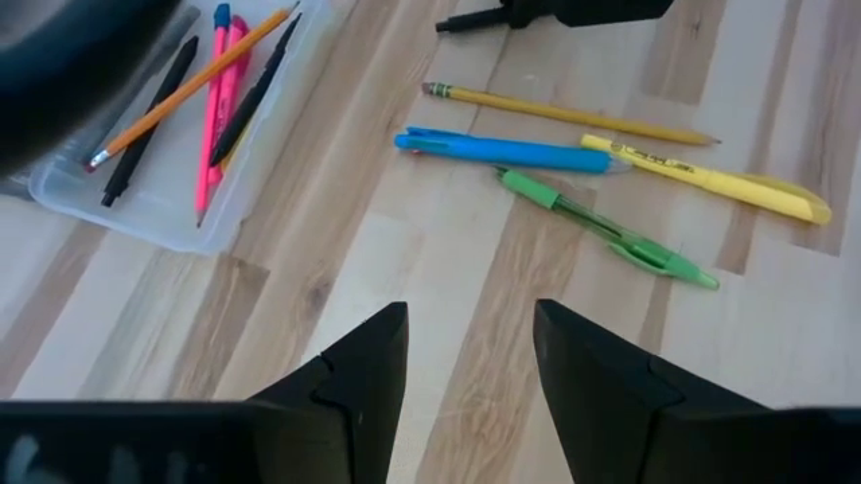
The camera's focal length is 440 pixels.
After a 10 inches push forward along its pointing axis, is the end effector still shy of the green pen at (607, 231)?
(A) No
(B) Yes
(A)
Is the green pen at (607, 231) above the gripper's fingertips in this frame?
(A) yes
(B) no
(A)
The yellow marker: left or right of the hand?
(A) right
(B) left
(A)
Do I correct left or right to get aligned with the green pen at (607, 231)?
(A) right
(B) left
(A)
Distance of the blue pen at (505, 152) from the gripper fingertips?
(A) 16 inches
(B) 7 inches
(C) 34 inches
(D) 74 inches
(B)
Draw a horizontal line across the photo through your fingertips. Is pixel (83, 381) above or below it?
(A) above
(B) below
(B)
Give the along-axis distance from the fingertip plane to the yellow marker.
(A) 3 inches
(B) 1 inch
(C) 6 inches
(C)
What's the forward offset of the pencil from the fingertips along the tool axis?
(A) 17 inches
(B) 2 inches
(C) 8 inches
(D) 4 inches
(C)
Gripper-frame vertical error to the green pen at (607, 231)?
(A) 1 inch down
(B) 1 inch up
(A)
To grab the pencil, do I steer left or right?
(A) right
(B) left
(A)
